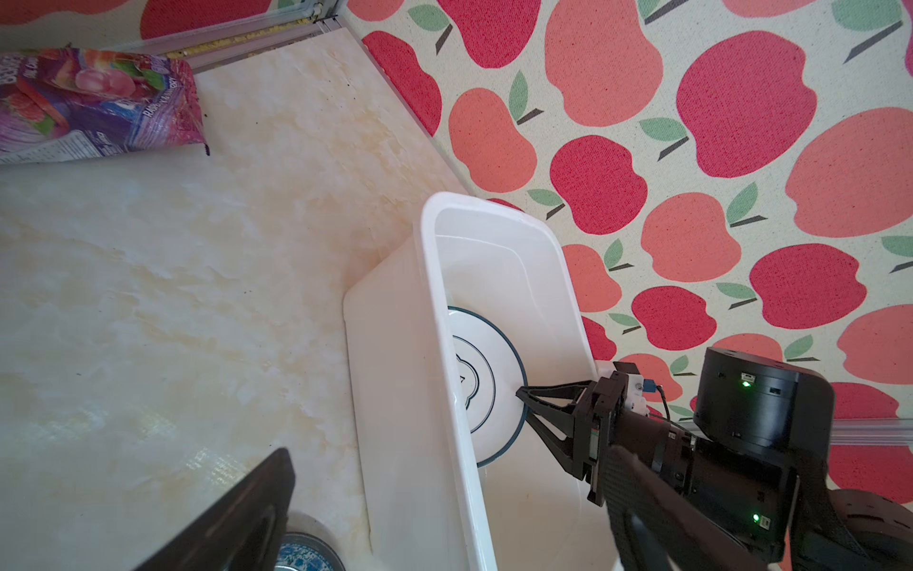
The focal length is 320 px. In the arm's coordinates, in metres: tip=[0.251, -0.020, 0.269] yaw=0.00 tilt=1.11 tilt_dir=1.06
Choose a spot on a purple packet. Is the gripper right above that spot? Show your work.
Purple packet: at (88, 103)
Where the gripper would land: (232, 445)
Offset right in the image ≈ -0.145 m
Offset up in the image ≈ 0.197 m
Image right, in the arm's axes = (cos(yaw), sin(yaw)) = (cos(0.00), sin(0.00)) = (1.000, 0.000)
Image up, in the arm's axes = (-sin(yaw), cos(yaw)) = (0.000, 1.000)
Move = offset right × image right + offset up × image up = -0.145 × (1.000, 0.000) + 0.197 × (0.000, 1.000) = (-0.145, 0.197) m
New position = tip + move = (0.251, -0.020) + (-0.145, 0.197) = (0.106, 0.177) m
Distance to move = √((-0.145)² + 0.197²) = 0.245 m
Lined up (within 0.02 m)? 0.245 ≥ 0.02, so no
